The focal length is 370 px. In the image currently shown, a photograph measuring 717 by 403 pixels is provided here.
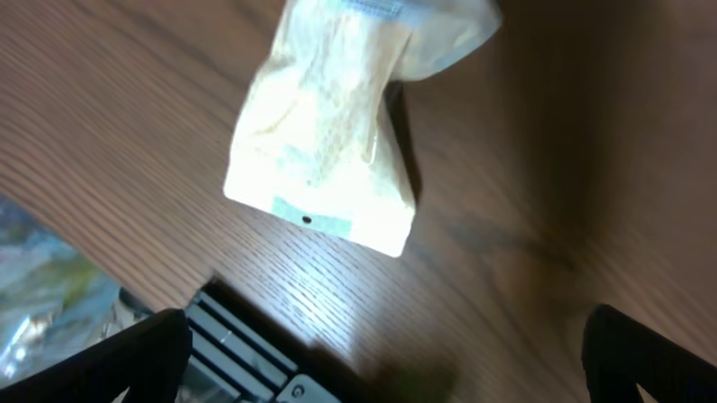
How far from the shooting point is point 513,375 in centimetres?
30.6

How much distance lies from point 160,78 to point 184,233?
0.424 feet

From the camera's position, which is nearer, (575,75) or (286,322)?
(575,75)

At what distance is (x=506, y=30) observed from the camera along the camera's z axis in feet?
0.891

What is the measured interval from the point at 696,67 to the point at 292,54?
0.973 feet

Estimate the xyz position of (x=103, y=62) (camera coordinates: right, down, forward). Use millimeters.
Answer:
(-212, -115, 297)

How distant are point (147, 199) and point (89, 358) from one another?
0.280 m

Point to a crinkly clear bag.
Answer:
(33, 302)

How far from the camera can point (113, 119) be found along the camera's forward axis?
0.302 meters

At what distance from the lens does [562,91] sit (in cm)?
27.4

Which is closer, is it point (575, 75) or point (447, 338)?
point (575, 75)

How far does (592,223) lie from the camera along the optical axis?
0.285 meters

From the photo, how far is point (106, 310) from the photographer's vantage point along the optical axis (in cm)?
32.5

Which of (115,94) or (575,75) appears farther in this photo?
(115,94)

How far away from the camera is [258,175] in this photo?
0.944 ft

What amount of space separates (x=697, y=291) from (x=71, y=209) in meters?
0.526

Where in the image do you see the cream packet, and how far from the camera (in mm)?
[325,133], 258 mm

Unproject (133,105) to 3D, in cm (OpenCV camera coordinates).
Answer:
(-18.9, -8.0, 30.0)

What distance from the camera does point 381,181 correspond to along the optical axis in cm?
24.9
